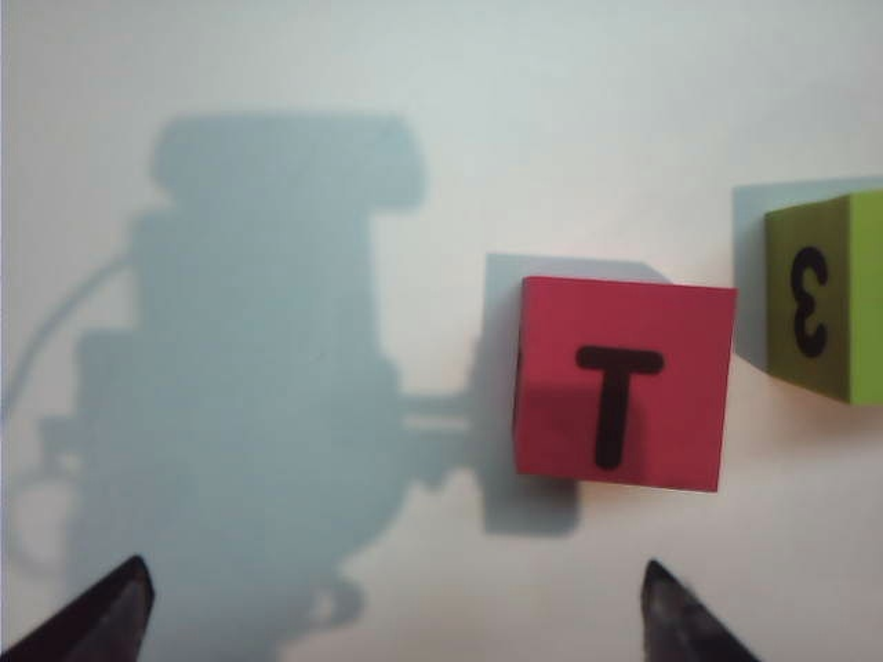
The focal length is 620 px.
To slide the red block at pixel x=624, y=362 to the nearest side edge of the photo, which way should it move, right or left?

right

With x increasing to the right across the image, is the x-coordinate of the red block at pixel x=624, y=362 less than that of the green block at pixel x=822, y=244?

yes

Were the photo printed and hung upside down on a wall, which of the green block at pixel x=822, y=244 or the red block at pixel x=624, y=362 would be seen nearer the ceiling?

the red block

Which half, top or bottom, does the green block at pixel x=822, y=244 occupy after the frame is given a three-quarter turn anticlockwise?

bottom

